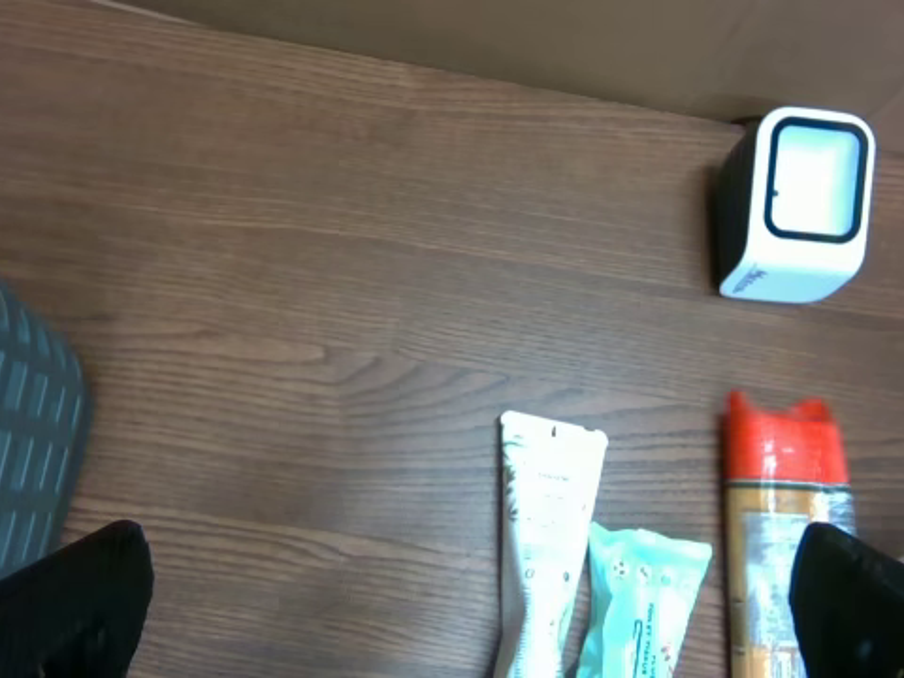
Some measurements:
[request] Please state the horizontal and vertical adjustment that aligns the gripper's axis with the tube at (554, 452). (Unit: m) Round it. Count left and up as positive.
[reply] [-0.06, -0.18]
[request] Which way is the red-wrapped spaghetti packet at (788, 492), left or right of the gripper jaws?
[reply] right
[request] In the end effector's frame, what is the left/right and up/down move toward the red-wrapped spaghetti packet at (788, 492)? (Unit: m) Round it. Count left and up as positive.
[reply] [-0.21, -0.19]
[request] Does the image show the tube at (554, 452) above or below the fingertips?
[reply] above
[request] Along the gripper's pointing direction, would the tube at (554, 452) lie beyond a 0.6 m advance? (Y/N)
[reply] N
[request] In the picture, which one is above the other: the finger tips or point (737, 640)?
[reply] the finger tips
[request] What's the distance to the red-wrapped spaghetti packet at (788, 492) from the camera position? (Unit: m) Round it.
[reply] 0.40
